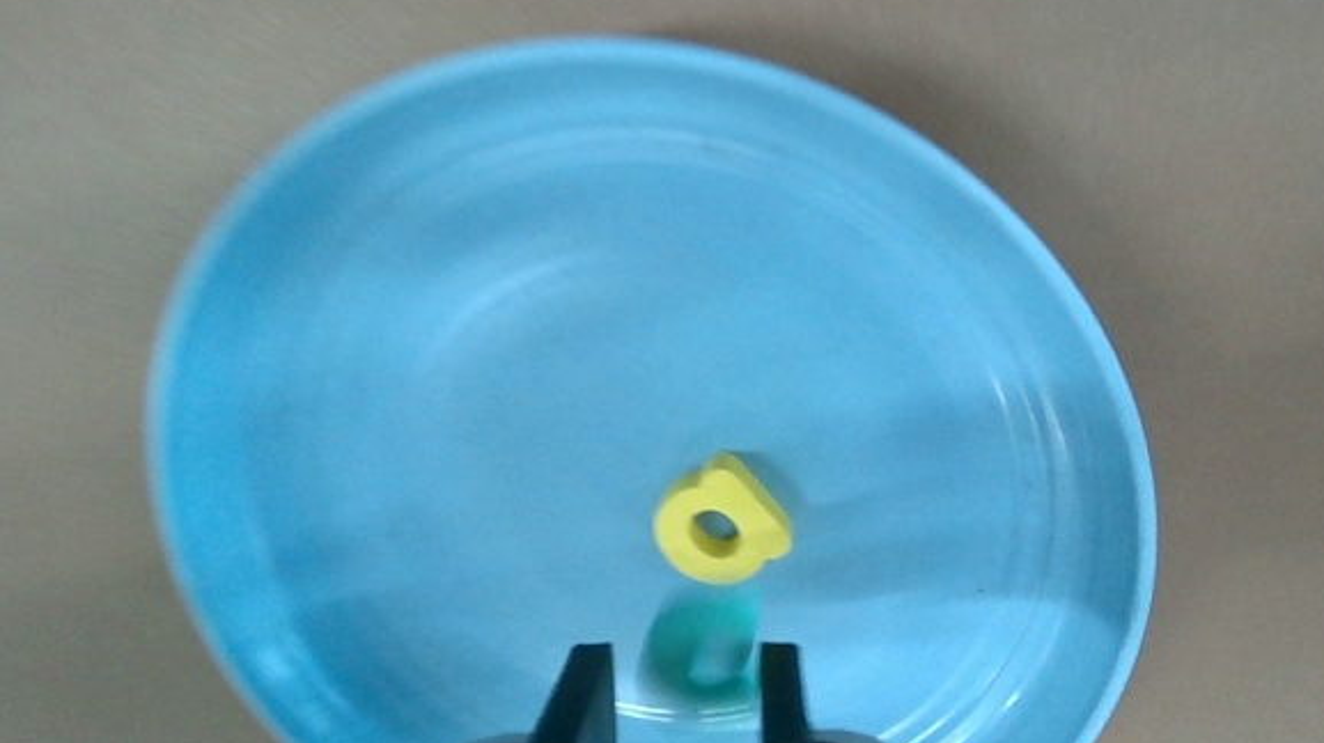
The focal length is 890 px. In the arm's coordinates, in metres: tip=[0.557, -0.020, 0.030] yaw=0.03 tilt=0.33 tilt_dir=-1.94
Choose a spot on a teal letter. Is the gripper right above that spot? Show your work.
Teal letter: pixel (701, 647)
Going straight down, the gripper lands at: (715, 581)
Gap right in the image ≈ -0.005 m
Gap up in the image ≈ -0.019 m
Image right, in the arm's axes = (cos(yaw), sin(yaw)) = (cos(0.03), sin(0.03)) = (1.000, 0.030)
Image up, in the arm's axes = (-sin(yaw), cos(yaw)) = (-0.030, 1.000)
Move = gap right × image right + gap up × image up = -0.005 × (1.000, 0.030) + (-0.019) × (-0.030, 1.000) = (-0.004, -0.019) m
Target = tip + move = (0.557, -0.020) + (-0.004, -0.019) = (0.553, -0.039) m
Distance to move = √((-0.004)² + (-0.019)²) = 0.019 m
Lined up (within 0.02 m)? 0.019 < 0.02, so yes
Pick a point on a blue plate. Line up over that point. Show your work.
Blue plate: pixel (347, 377)
Going straight down, the gripper lands at: (715, 581)
Gap right in the image ≈ -0.077 m
Gap up in the image ≈ 0.047 m
Image right, in the arm's axes = (cos(yaw), sin(yaw)) = (cos(0.03), sin(0.03)) = (1.000, 0.030)
Image up, in the arm's axes = (-sin(yaw), cos(yaw)) = (-0.030, 1.000)
Move = gap right × image right + gap up × image up = -0.077 × (1.000, 0.030) + 0.047 × (-0.030, 1.000) = (-0.078, 0.045) m
Target = tip + move = (0.557, -0.020) + (-0.078, 0.045) = (0.479, 0.025) m
Distance to move = √((-0.078)² + 0.045²) = 0.090 m
Lined up before moving (within 0.02 m)? 0.090 ≥ 0.02, so no
